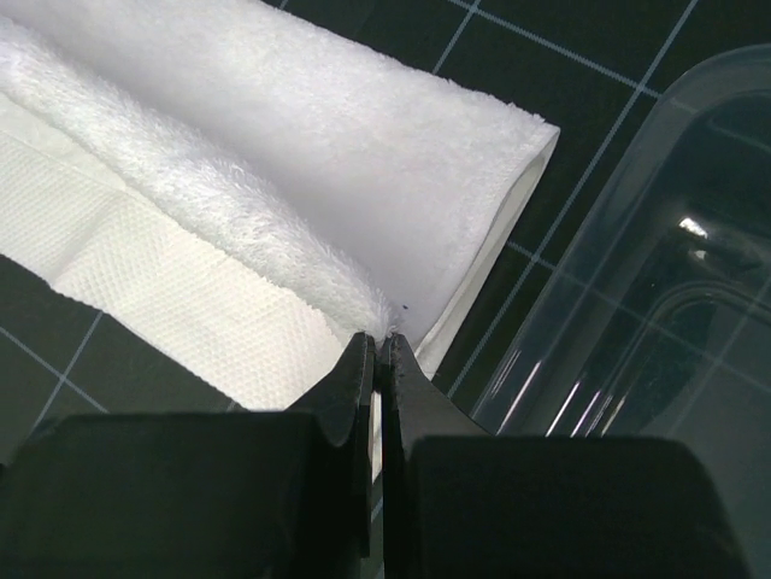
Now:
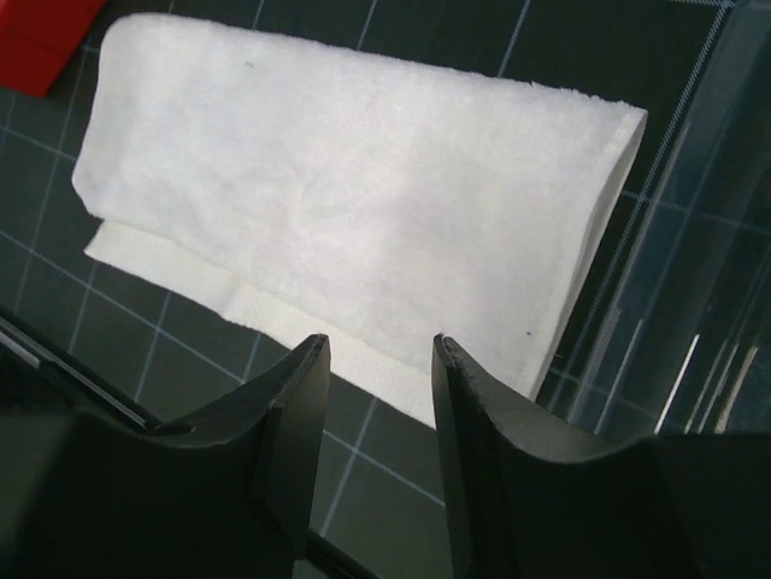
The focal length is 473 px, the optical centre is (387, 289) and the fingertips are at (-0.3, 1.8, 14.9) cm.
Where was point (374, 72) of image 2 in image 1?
[279, 28]
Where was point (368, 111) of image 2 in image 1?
[263, 66]
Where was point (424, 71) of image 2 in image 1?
[336, 41]
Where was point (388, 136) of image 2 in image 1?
[280, 97]
